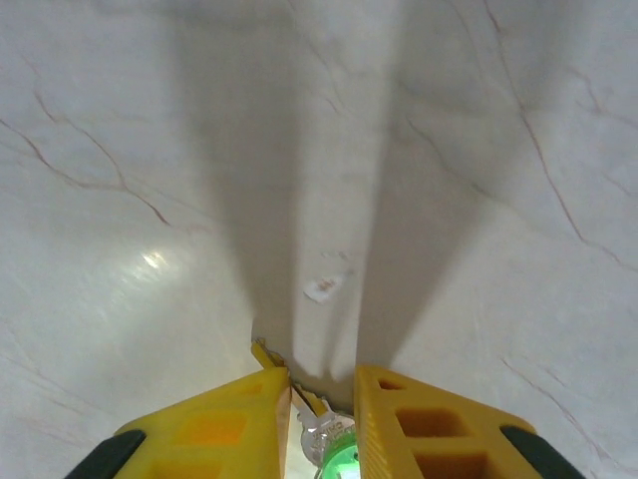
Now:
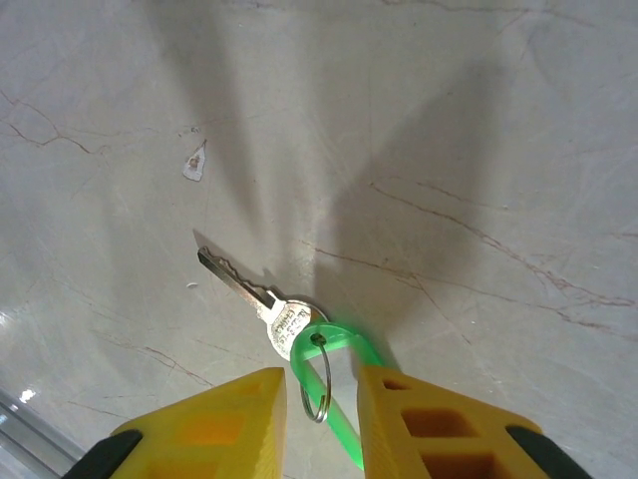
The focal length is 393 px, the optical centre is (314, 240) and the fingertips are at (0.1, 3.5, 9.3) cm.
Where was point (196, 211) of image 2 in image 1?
[304, 330]
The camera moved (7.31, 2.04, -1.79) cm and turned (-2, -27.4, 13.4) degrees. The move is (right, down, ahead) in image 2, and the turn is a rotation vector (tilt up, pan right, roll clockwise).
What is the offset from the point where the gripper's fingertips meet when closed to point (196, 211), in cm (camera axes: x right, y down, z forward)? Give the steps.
Same point in image 1: (304, 330)
Lens distortion: small
Corrected for the turn = (304, 330) rotated by (2, 27.4, -13.4) degrees = (526, 302)
Disparity in x = 526 - 196 = 330 px
Pixels from centre = 526 - 314 = 212 px
Depth = (focal length * move right - pixels from centre * move ahead) / disparity = (393 * 7.31 - 212 * (-1.79)) / 330 = (2872.83 - (-379.48)) / 330 = 3252.31 / 330 = 9.9 cm
Right of the camera = (x - centre x) * depth / focal length = (196 - 314) * 9.9 / 393 = -3.0 cm
Down from the camera = (y - centre y) * depth / focal length = (211 - 240) * 9.9 / 393 = -0.7 cm
From the fingertips = (right, down, depth) - fingertips = (-3.0, -0.7, 9.9) - (0.1, 3.5, 9.3) = (-3.1, -4.2, 0.6) cm
Is that point where the fingertips would close? no
